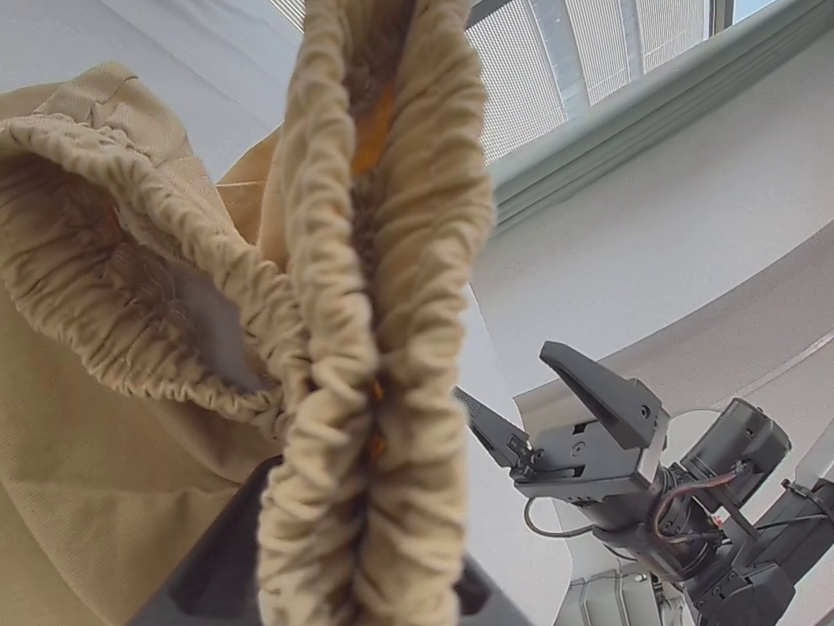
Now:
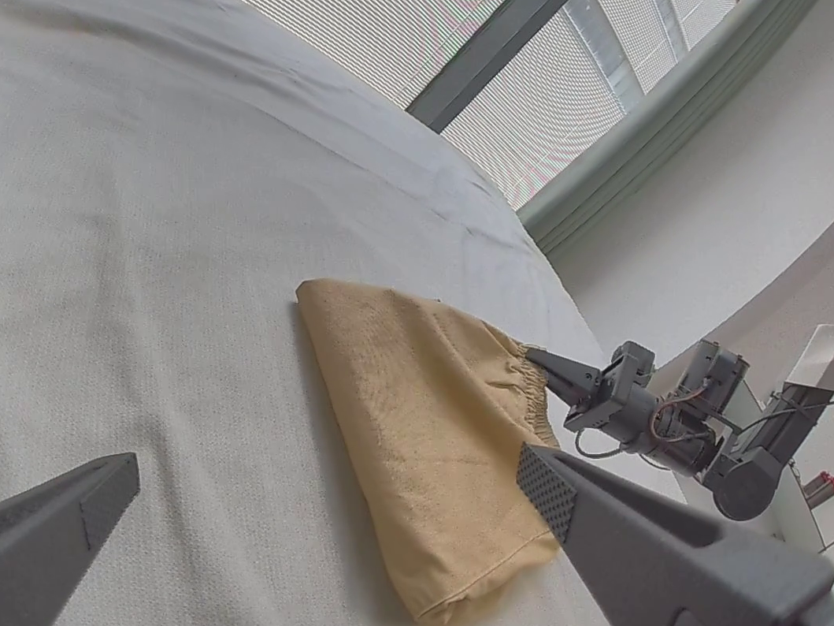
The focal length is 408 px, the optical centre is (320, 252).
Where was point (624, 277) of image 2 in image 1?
[534, 285]
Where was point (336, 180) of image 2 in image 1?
[177, 103]
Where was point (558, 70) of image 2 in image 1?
[506, 56]
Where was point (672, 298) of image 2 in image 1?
[579, 315]
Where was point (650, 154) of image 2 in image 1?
[583, 168]
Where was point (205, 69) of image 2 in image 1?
out of view
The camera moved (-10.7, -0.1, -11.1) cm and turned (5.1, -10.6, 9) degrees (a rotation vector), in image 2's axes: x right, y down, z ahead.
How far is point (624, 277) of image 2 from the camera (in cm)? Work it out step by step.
Match in image 1: (534, 285)
Lens distortion: too large to triangulate
Depth by eye ≈ 167.7 cm
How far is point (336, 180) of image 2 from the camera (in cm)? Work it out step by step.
Match in image 1: (177, 103)
Lens distortion: too large to triangulate
Depth by eye ≈ 51.7 cm
